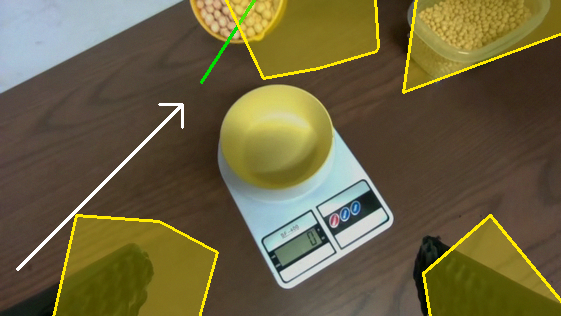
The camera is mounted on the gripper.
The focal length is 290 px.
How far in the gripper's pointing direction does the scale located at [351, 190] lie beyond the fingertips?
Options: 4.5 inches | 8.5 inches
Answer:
8.5 inches
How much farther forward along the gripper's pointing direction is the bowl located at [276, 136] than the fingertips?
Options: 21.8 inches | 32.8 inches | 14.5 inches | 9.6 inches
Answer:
9.6 inches
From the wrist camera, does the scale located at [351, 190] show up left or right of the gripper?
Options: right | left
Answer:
right
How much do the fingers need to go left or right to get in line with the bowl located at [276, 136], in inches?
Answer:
0.3 inches to the left
